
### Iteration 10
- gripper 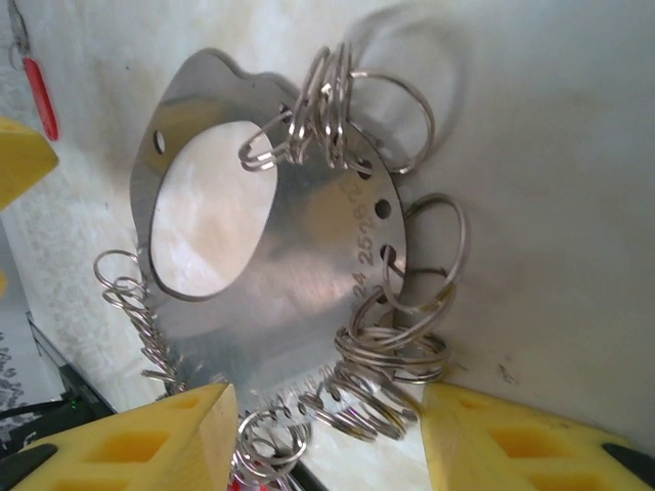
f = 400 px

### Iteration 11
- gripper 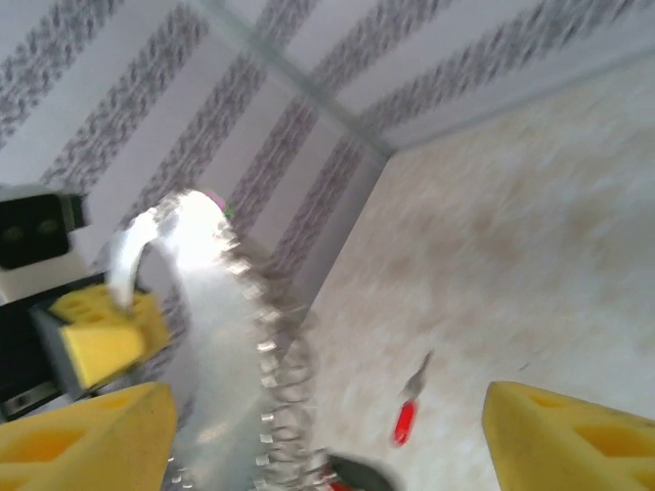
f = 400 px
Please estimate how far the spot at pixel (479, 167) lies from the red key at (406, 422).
371 millimeters

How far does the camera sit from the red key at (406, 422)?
430 millimeters

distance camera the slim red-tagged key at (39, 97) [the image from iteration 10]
243 millimeters

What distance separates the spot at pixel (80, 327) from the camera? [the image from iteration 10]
353 millimeters

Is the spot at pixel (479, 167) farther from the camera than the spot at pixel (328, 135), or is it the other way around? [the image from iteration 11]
the spot at pixel (328, 135)

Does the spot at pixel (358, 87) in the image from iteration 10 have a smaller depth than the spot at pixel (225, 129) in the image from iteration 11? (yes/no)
yes

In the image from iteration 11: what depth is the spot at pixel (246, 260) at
140 millimeters

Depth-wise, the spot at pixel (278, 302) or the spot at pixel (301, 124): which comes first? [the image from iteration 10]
the spot at pixel (301, 124)

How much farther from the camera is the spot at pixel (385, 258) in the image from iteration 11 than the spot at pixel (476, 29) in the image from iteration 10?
596 millimeters

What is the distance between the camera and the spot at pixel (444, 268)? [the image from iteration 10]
81 millimeters

